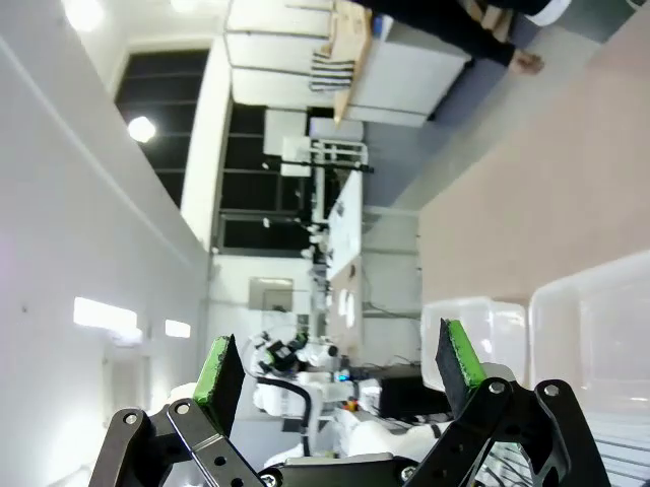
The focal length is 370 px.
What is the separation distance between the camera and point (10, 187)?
124.1cm

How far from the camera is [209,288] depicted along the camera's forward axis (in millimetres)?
5704

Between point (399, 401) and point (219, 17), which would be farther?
point (219, 17)

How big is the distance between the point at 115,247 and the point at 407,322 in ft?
7.60

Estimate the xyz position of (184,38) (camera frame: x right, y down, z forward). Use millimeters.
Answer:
(-2068, -3135, 4541)

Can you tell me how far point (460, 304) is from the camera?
36.68 inches

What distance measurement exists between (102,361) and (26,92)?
1809mm

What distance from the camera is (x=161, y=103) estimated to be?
16.229 feet

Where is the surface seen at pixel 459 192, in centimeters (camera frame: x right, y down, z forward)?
(37.0, -16.2, 96.6)

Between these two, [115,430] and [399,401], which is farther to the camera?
[399,401]

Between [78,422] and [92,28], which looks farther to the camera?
[92,28]

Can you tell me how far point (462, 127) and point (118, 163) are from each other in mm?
2549

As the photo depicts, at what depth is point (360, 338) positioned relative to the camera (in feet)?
6.50

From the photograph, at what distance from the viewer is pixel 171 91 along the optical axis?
498.3 cm

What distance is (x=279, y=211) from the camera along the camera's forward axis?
19.120 ft

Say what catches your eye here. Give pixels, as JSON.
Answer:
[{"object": "clear basket", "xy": [599, 316]}]

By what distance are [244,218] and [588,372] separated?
5711mm

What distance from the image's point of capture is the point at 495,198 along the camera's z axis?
790 millimetres
